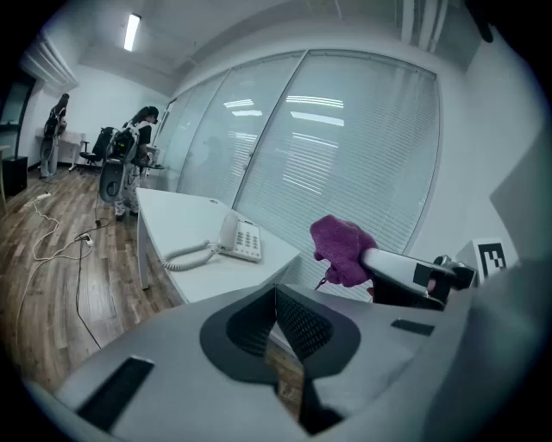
The cloth seen at (341, 249) appears at a camera distance of 132 millimeters.
Point (261, 192) and the telephone seen at (241, 238) differ in depth, and the closer of them is the telephone seen at (241, 238).
In camera coordinates, point (244, 137) has a depth of 968 millimeters.
